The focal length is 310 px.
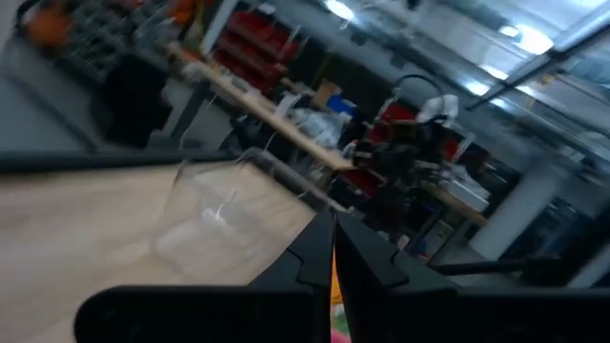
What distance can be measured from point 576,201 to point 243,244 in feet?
14.52

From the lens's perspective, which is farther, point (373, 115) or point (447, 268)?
point (373, 115)

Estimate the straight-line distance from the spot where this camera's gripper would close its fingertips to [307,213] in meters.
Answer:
0.64

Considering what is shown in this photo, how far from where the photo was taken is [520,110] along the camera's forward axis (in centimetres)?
313.6

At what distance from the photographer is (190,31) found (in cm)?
268.0

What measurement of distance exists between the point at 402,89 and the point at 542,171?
6.239ft

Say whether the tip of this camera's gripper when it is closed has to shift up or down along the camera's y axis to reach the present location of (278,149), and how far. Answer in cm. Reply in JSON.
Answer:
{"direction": "up", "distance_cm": 23.6}

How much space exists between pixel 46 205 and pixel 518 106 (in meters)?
3.80

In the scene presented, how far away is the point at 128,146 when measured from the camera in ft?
7.96

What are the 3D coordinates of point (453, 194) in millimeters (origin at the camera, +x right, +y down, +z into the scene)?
(1005, 138, 2118)

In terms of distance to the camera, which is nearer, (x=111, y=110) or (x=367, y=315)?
(x=367, y=315)

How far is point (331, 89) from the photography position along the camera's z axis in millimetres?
3917

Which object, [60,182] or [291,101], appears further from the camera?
[291,101]

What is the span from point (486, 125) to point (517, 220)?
1212 millimetres

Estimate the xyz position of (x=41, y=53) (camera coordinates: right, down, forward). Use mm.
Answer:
(-2486, -1132, 2856)

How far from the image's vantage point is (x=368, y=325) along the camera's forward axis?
0.226 ft

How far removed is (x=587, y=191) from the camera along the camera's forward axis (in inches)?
136.64

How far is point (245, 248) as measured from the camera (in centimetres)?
44.8

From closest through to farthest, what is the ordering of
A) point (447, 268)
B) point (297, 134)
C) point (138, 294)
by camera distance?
point (138, 294) → point (447, 268) → point (297, 134)

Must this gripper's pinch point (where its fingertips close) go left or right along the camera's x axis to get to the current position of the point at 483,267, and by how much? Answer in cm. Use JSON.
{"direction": "right", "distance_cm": 40.0}

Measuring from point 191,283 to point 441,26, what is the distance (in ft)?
12.38

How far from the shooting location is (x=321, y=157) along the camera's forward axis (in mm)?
2094

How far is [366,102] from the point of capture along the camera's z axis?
3.91 m

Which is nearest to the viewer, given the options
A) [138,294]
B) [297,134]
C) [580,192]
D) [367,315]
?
[138,294]

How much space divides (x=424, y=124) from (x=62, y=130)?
2371 mm

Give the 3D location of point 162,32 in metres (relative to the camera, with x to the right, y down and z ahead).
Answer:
(-1.216, -1.192, 2.569)

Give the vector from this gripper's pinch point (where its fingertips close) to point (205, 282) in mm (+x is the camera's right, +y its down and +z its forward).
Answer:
(-123, 100, 230)
